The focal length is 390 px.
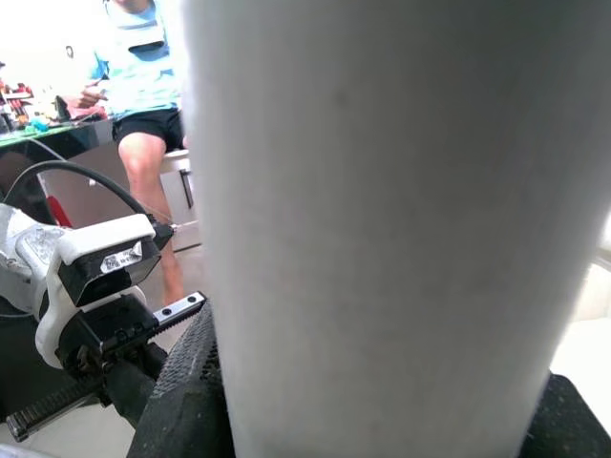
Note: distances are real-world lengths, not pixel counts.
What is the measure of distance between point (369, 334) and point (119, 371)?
0.206 metres

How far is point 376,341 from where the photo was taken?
50mm

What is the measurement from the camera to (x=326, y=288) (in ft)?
0.158

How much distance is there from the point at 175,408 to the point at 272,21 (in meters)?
0.058

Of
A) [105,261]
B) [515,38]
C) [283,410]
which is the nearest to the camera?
[515,38]

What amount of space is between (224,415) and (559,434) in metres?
0.054

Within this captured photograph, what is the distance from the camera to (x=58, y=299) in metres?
0.206

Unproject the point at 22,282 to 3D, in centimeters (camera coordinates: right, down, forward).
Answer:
(-18.2, 3.7, 24.9)

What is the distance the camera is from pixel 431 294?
1.84 inches

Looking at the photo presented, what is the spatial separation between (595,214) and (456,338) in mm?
23

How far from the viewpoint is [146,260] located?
0.689 feet

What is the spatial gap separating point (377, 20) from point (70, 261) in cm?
19.6

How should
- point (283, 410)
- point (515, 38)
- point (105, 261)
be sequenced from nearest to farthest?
point (515, 38), point (283, 410), point (105, 261)

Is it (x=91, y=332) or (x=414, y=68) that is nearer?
(x=414, y=68)

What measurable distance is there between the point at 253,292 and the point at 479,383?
1.34 inches

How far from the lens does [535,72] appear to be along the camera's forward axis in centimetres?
3.8

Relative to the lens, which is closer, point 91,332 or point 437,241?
point 437,241

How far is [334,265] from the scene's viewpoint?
4.7 cm

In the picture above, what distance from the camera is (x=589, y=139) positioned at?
0.041m

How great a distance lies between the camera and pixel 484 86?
38mm

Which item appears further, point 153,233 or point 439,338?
point 153,233

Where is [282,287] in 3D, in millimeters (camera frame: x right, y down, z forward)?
(-3, 8, 50)

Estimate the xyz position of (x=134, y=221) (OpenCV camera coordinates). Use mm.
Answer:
(-92, -2, 207)
